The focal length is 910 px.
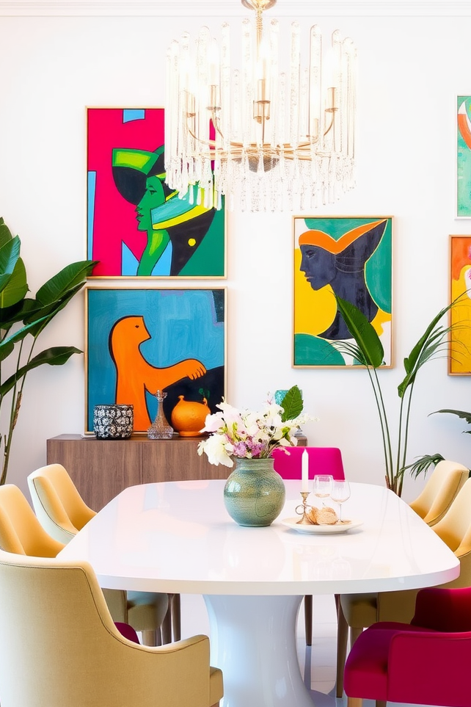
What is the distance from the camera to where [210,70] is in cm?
316

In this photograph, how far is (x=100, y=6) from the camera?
542 cm

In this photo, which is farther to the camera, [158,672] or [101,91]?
[101,91]

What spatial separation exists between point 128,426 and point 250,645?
8.13 ft

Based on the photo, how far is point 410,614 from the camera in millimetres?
3090

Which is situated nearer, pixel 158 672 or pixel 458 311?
pixel 158 672

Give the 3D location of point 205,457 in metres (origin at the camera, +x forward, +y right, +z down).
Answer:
(4.95, -0.16, 0.57)

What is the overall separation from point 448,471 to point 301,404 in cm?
94

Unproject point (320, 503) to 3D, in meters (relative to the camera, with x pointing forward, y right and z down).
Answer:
(3.12, 0.29, 0.51)

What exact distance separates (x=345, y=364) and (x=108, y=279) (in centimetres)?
149

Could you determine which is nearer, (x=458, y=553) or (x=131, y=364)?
(x=458, y=553)

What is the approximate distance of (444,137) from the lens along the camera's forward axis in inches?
214

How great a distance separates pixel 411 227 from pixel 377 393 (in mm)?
1012

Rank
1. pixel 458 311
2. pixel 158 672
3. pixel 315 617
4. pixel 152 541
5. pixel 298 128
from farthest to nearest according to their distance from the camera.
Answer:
pixel 458 311 > pixel 315 617 > pixel 298 128 > pixel 152 541 > pixel 158 672

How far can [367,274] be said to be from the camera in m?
5.40

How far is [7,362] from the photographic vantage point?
545 centimetres

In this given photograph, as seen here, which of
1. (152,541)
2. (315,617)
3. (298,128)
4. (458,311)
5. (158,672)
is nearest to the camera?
(158,672)

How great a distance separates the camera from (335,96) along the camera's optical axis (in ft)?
10.4

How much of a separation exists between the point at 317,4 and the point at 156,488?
3181 mm

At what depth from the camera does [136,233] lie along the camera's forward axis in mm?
5419

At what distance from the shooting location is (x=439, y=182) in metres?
5.44

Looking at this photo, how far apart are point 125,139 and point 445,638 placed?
3872 mm

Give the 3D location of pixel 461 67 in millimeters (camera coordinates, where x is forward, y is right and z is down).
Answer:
(5440, 1345, -1700)
